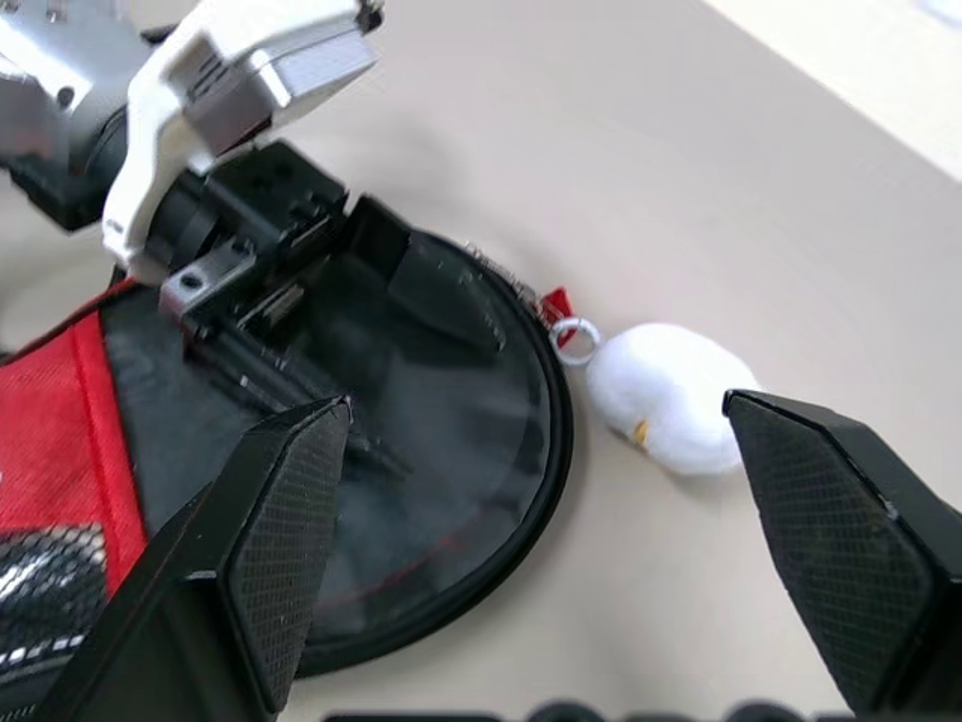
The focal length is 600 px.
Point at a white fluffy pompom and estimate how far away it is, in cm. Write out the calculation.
Position in the image: (659, 379)
Edge pixels: (641, 447), (711, 342)
Size in pixels = sqrt((711 - 641)^2 + (447 - 342)^2) = 126 px
True size: about 5.0 cm
Distance = focal length * true size / size in pixels = 600 * 5.0 / 126 = 23.8 cm
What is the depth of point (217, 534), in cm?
6.4
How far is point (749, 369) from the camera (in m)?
0.228
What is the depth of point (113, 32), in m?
0.182
